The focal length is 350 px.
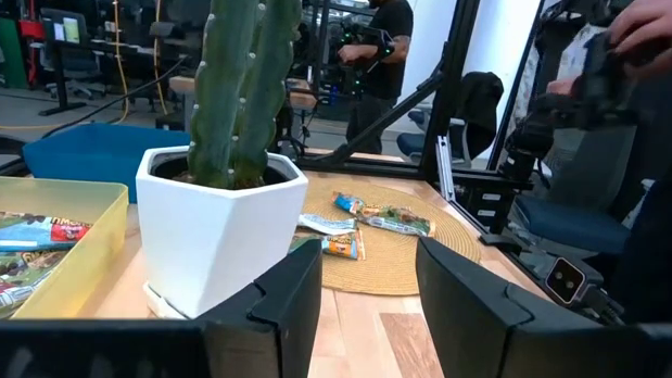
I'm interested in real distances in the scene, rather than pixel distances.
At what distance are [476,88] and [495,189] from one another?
197.3cm

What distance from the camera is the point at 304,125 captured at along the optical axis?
730mm

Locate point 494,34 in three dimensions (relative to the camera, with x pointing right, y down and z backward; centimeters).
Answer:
(143.9, -140.5, -317.3)

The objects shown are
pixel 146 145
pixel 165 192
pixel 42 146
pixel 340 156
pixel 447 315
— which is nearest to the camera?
pixel 447 315

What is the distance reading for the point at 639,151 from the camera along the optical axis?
188.0 centimetres

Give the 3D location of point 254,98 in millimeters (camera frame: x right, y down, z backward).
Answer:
(-64, -71, -276)

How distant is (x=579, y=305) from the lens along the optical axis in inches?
15.95

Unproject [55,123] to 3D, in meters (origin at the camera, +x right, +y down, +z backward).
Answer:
(-2.587, -0.606, -3.248)

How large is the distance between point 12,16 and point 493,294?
210.21 inches

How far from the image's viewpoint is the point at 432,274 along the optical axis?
0.09 m

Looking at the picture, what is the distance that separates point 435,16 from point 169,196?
11.918 feet

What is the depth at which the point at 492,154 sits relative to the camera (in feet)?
8.53

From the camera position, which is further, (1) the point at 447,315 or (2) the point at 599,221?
(2) the point at 599,221

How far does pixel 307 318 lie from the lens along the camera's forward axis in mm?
83

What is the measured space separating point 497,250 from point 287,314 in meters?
0.56

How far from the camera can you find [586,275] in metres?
0.40

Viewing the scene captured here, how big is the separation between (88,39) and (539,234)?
14.167ft

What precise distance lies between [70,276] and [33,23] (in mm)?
4490

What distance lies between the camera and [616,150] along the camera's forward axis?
193.6 centimetres

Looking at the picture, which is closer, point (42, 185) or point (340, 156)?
point (42, 185)

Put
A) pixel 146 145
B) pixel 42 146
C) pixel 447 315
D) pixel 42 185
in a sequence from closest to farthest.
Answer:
1. pixel 447 315
2. pixel 42 185
3. pixel 42 146
4. pixel 146 145

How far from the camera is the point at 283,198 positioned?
0.958ft
